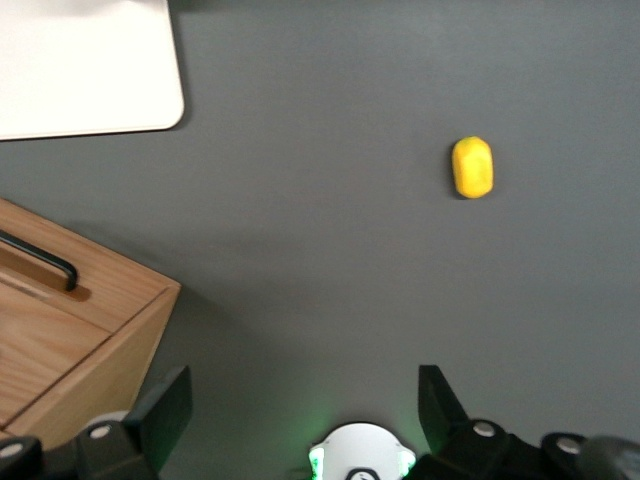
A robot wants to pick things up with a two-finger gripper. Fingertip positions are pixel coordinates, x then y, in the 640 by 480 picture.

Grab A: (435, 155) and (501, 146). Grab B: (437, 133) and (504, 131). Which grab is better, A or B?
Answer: A

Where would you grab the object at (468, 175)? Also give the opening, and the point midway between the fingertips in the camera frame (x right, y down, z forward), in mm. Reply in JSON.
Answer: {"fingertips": [[436, 166], [501, 165]], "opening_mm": 87, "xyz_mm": [195, -101, 520]}

